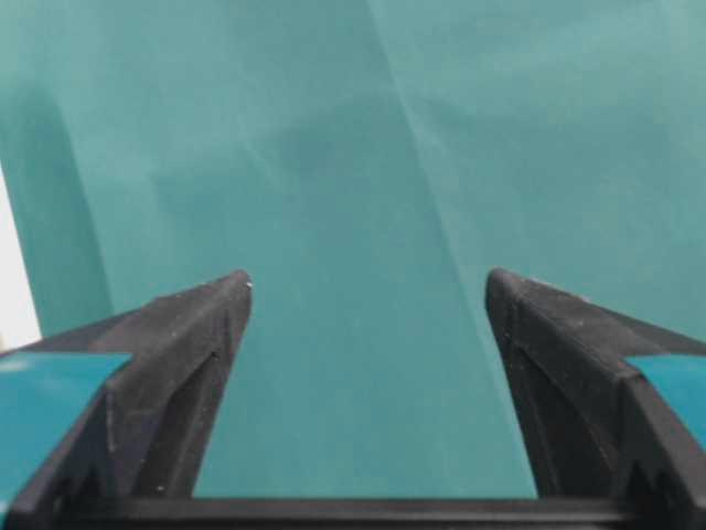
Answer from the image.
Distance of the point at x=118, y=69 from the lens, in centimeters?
31.1
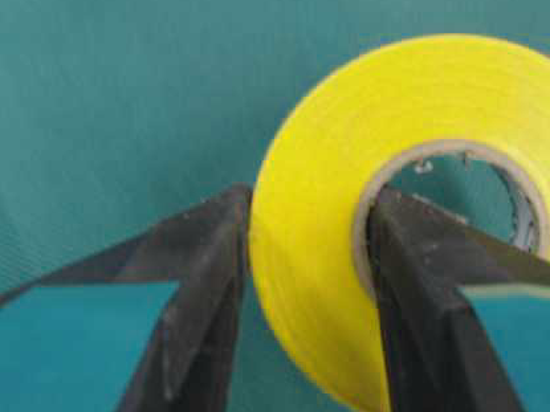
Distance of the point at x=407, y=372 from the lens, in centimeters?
12.3
